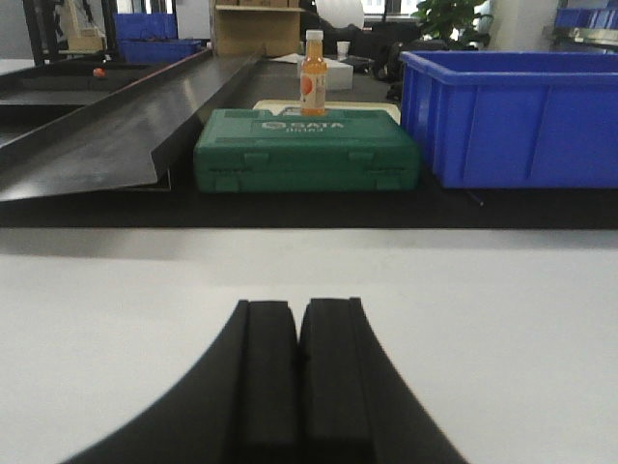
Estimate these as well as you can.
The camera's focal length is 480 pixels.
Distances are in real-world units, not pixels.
So how far is point <181, 384> from point <463, 321>?

18.6 inches

Find a white table. Give the pixel, then the depth in inches. It may not be in the frame, in which case answer NOT_FOUND.

<502, 309>, 20.7 inches

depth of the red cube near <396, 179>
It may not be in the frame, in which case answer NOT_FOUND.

NOT_FOUND

Distance of point <153, 412> from camera < 1.2 inches?

no

